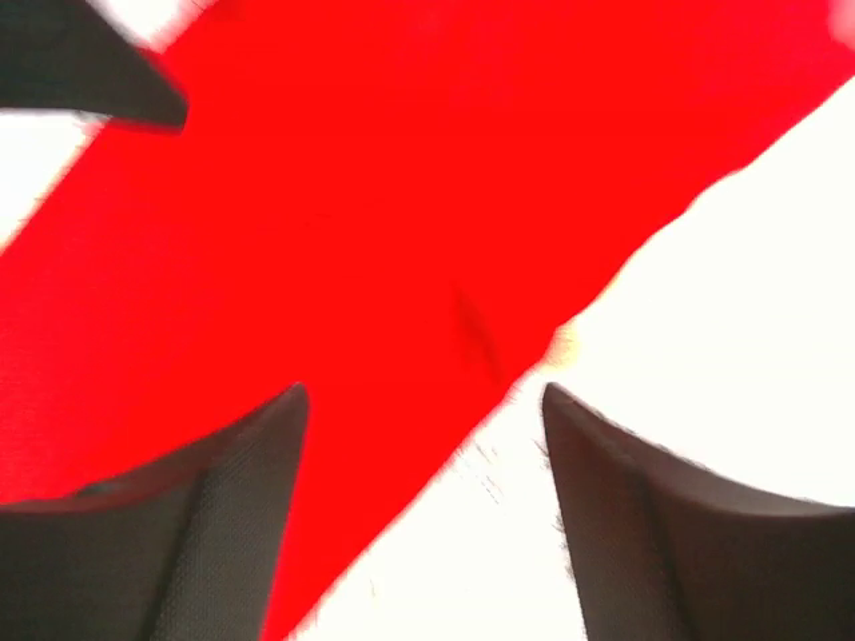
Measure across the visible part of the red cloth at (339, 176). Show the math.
Physical size ≈ 23.7 cm
Edge pixels: (191, 27), (526, 366)
Size in the image = √((526 - 191)² + (366 - 27)²) = 477 px
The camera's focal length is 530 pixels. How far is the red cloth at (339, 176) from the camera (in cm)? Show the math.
Depth = focal length · physical size / size in the image = 530 · 23.7 / 477 = 26.3 cm
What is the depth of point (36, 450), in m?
0.272
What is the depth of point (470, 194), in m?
0.246
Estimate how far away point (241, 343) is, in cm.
26.0
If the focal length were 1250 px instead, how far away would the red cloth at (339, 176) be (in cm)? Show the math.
Depth = focal length · physical size / size in the image = 1250 · 23.7 / 477 = 62.1 cm
